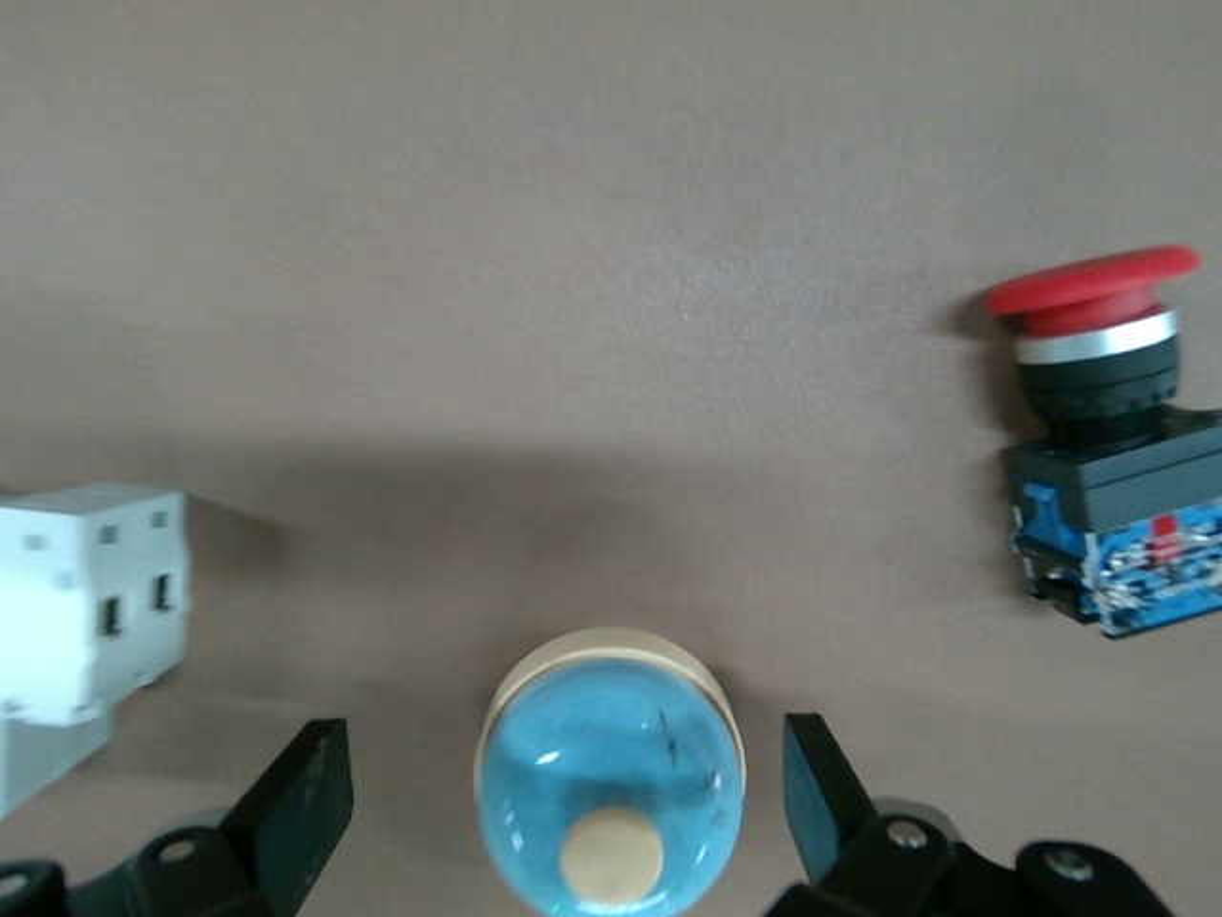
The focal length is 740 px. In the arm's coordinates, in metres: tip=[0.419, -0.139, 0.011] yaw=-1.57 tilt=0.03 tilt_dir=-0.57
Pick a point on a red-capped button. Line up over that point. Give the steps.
Red-capped button: at (1096, 295)
Where the gripper would land: (566, 730)
Gap right in the image: about 0.106 m
Gap up in the image: about 0.092 m
Image right, in the arm's axes = (cos(yaw), sin(yaw)) = (cos(-1.57), sin(-1.57)) = (0.001, -1.000)
Image up, in the arm's axes = (-sin(yaw), cos(yaw)) = (1.000, 0.001)
Move = gap right * image right + gap up * image up = 0.106 * (0.001, -1.000) + 0.092 * (1.000, 0.001) = (0.092, -0.106) m
Goal = tip + move = (0.419, -0.139) + (0.092, -0.106) = (0.511, -0.245) m
Length of the move = sqrt(0.092^2 + (-0.106)^2) = 0.140 m
Lined up already (within 0.02 m)? 0.140 >= 0.02, so no
